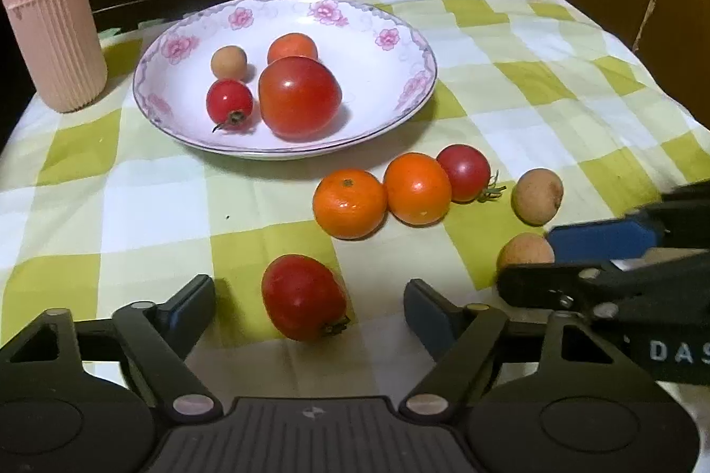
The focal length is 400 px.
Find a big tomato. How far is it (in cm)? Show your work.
Position in the image: (299, 98)
Edge pixels: (258, 98), (341, 98)
Apparent size = 341 - 258 = 83 px
True size ≈ 4.3 cm
Distance = focal length × true size / apparent size = 400 × 4.3 / 83 = 20.7 cm
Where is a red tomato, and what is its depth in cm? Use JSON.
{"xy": [304, 297], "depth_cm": 13.8}
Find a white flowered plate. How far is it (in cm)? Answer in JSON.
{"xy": [409, 50], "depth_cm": 24.2}
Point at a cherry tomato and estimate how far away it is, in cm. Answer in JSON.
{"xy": [464, 172], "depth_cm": 18.5}
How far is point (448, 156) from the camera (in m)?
0.19
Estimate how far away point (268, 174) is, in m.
0.21
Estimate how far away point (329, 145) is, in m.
0.18
